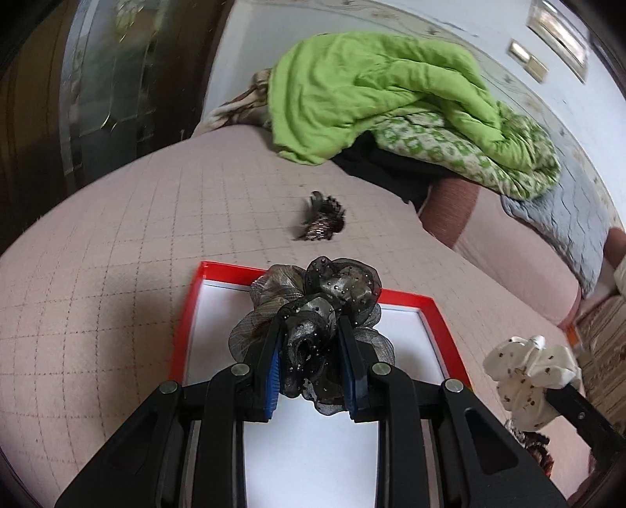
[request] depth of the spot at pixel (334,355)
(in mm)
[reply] approx. 101 millimetres
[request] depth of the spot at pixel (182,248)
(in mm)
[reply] approx. 224 millimetres
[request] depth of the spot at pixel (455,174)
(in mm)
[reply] approx. 480 millimetres
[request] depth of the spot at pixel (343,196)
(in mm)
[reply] approx. 425 millimetres
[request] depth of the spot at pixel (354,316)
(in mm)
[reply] approx. 130 millimetres
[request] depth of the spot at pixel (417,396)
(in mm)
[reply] approx. 65 millimetres
